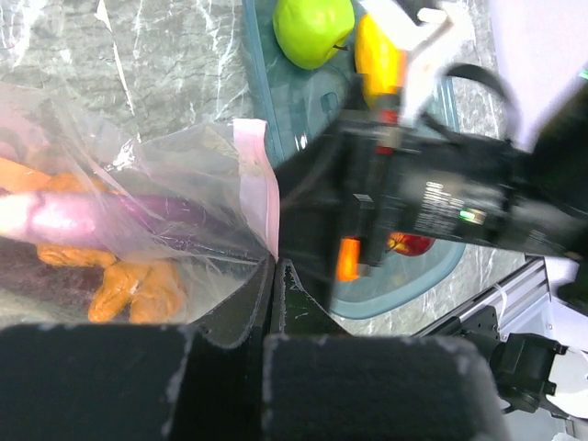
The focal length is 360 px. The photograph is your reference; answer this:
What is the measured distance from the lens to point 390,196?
0.176 meters

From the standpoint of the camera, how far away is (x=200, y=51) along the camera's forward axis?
34.2 cm

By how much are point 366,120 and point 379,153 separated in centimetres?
1.6

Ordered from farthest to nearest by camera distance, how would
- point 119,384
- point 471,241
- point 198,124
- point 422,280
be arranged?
1. point 422,280
2. point 198,124
3. point 471,241
4. point 119,384

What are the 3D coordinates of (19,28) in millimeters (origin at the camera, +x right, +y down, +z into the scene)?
(-207, -148, 270)

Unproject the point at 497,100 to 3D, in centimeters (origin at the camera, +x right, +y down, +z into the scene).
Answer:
(34.9, -20.9, 60.7)

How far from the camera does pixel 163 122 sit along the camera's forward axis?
324mm

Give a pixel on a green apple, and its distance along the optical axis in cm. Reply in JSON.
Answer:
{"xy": [314, 27], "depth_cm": 32.7}

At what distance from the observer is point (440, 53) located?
0.539ft

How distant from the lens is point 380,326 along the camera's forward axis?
46.3 centimetres

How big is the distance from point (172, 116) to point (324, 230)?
0.719 feet

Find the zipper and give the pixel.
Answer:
[260,183]

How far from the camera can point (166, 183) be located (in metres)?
0.306

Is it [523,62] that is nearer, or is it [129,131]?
[129,131]

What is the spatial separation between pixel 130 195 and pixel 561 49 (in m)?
0.678

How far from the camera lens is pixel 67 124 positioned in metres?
0.275

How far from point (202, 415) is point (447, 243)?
1.784 ft

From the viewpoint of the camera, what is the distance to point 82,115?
289 mm

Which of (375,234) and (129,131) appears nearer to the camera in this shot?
(375,234)
